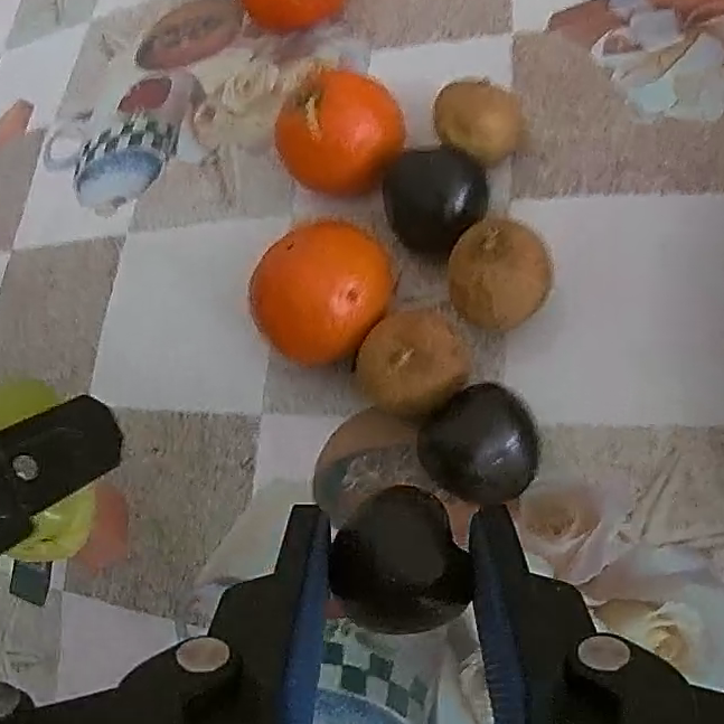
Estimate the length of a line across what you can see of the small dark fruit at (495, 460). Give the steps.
Real size ~ 2.6 cm
Opposite edges: (444, 403), (523, 491)
Size in pixels = sqrt((523 - 444)**2 + (491 - 403)**2) = 118 px
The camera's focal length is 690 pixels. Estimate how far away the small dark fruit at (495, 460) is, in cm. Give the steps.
Distance = focal length * real size / size in pixels = 690 * 2.6 / 118 = 15.2 cm
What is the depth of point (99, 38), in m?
0.269
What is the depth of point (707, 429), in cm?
14.6
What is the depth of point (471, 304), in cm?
15.4
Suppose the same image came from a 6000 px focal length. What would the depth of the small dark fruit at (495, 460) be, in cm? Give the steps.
Distance = focal length * real size / size in pixels = 6000 * 2.6 / 118 = 132.2 cm
